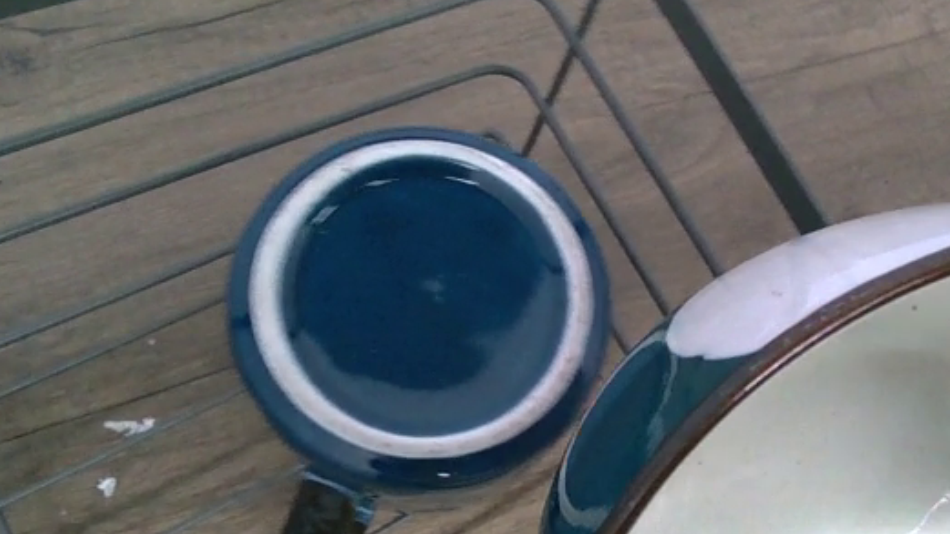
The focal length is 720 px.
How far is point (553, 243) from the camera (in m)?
0.16
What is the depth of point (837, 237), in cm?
8.7
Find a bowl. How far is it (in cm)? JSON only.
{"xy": [830, 533], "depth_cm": 11.7}
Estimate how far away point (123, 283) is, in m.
0.24
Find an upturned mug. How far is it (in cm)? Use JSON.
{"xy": [420, 301], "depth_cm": 15.2}
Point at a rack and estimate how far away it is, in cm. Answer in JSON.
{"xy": [702, 64], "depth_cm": 31.6}
